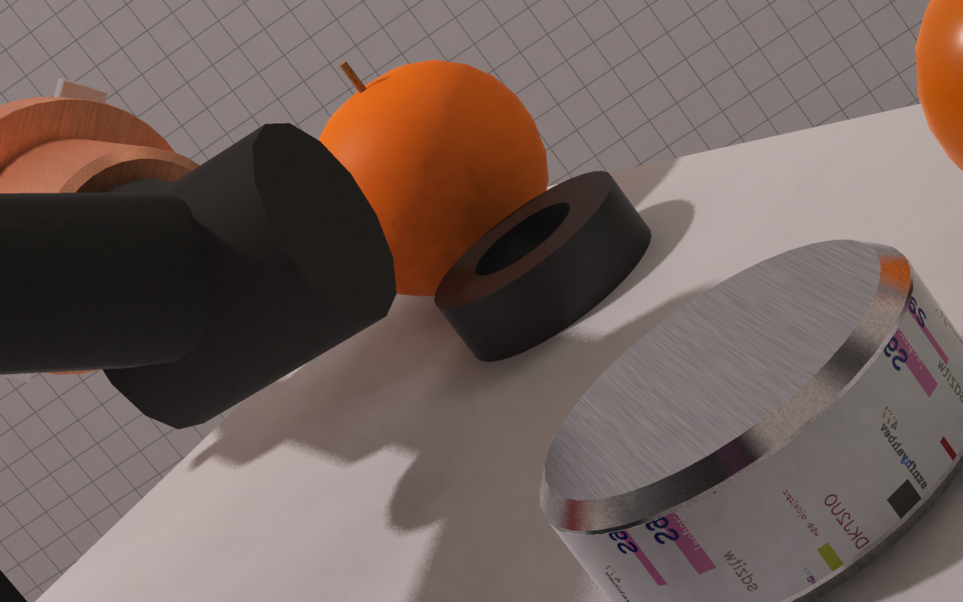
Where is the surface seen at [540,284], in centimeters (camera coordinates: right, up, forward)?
(1.6, 0.4, 66.9)

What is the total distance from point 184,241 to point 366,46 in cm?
232.0

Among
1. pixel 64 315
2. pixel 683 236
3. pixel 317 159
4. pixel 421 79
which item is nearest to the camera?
pixel 64 315

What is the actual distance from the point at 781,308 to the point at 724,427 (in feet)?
0.131

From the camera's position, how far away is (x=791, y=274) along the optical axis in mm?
497

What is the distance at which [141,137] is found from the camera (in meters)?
0.767

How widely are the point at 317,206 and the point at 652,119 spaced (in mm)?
2316

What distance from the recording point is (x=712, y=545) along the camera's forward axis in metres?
0.452

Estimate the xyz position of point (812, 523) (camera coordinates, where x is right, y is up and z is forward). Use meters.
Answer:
(0.059, -0.040, 0.449)

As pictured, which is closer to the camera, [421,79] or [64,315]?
[64,315]

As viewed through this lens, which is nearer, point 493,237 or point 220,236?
point 220,236

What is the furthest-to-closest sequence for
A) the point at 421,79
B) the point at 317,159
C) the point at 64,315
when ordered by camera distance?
the point at 421,79
the point at 317,159
the point at 64,315

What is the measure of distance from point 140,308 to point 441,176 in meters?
0.149

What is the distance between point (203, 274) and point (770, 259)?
0.156 meters

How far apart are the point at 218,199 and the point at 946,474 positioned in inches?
8.50

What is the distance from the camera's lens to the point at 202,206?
23.91 inches

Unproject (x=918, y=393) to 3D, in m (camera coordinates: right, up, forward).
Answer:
(0.079, -0.017, 0.456)

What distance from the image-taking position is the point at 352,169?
728mm

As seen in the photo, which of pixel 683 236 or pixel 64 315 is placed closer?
pixel 64 315

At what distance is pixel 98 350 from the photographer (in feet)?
1.956

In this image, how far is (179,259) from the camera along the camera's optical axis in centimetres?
60.1

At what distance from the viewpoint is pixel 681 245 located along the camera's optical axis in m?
0.670

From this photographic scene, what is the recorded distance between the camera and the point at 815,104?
2898 millimetres
